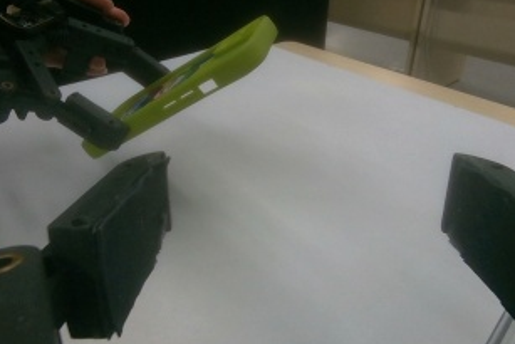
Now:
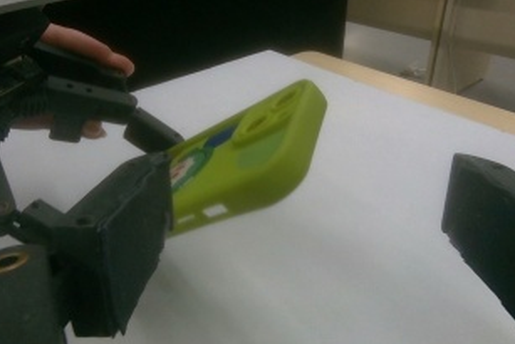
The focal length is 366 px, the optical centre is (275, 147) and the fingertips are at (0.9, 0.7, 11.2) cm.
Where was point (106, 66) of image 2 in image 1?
[109, 16]
